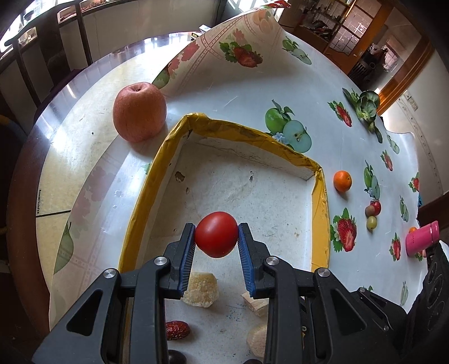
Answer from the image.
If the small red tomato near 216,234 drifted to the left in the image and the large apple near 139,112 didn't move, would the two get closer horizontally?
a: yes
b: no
a

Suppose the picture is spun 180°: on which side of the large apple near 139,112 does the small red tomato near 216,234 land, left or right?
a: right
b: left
b

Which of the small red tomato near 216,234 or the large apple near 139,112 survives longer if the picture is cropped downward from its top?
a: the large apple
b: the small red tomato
b

